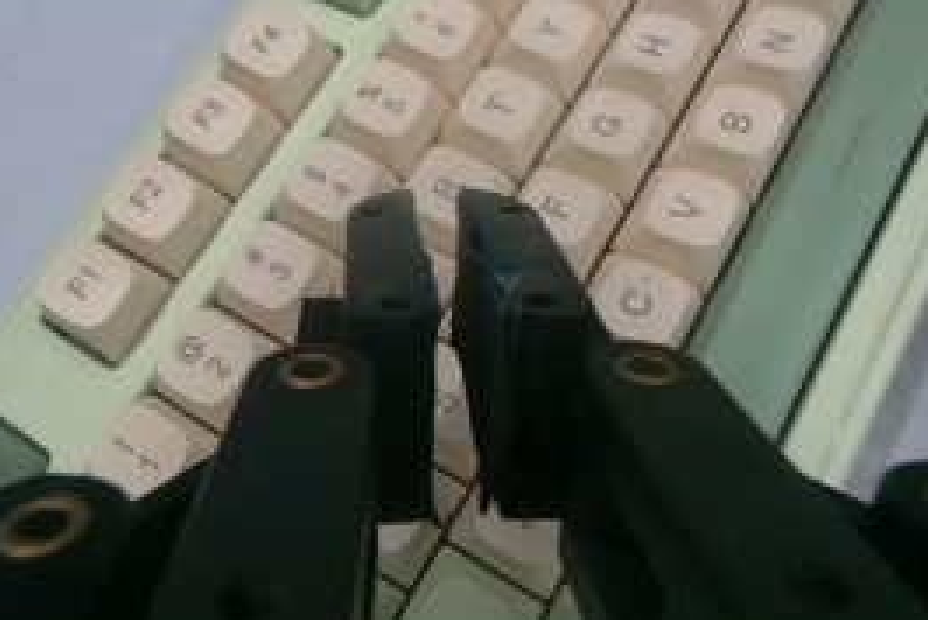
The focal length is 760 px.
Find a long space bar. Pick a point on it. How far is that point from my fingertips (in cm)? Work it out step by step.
Where the fingertips would meet: pixel (430, 272), depth ≈ 10.8 cm
Long space bar: pixel (765, 327), depth ≈ 11.7 cm
Forward = object depth − fingertip depth = 11.7 − 10.8 = 0.9 cm
Right of the fingertips ≈ 5.2 cm
Down from the fingertips ≈ 0.8 cm
Distance = √(forward² + right² + down²) = √(0.9² + 5.2² + 0.8²) = 5.3 cm
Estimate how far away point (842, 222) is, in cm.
12.1
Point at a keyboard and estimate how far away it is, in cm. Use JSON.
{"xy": [712, 64], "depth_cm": 13.9}
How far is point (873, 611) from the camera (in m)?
0.05
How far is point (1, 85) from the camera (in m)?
0.21
